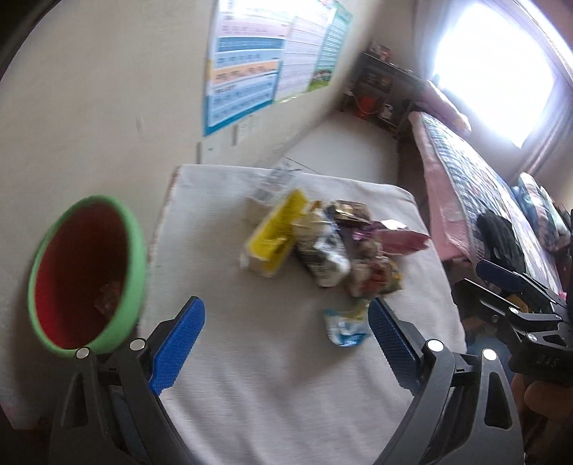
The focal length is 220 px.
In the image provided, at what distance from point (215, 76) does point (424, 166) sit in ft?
3.103

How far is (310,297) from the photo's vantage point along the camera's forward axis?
292 mm

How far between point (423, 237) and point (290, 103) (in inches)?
35.39

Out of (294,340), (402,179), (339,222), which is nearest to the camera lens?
(294,340)

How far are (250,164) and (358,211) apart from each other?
2.208 ft

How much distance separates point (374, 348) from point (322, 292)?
4.42 inches

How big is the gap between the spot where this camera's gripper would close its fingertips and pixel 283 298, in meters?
0.156

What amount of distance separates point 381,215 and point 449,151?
853mm

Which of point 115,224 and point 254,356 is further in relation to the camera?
point 115,224

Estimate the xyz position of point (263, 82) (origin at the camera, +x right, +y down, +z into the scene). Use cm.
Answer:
(-7.9, -54.8, 61.4)

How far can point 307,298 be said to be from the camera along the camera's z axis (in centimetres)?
28.9

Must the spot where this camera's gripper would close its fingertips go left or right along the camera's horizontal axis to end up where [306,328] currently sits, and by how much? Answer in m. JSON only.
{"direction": "right", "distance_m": 0.025}

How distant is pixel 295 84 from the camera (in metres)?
0.836

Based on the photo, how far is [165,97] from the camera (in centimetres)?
33.2

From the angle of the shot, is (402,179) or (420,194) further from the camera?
(402,179)

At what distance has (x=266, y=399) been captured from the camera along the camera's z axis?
0.204m

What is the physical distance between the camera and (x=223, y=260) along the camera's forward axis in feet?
0.955

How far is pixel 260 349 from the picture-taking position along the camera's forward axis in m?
0.237

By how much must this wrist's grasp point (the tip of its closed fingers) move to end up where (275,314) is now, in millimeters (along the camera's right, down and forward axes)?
(-14, 58, 137)

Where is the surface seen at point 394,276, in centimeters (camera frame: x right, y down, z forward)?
(14.6, 4.8, 27.2)

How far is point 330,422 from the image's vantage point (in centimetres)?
19.7

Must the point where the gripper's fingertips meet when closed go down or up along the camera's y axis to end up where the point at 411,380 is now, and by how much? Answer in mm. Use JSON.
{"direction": "down", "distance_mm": 18}

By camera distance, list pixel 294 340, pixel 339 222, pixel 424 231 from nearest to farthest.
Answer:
pixel 294 340 < pixel 339 222 < pixel 424 231

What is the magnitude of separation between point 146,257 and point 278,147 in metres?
1.010

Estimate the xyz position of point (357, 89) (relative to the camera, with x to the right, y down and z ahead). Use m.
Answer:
(0.739, -1.576, 1.816)

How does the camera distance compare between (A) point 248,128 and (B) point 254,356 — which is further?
(A) point 248,128

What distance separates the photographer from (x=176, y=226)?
0.299m
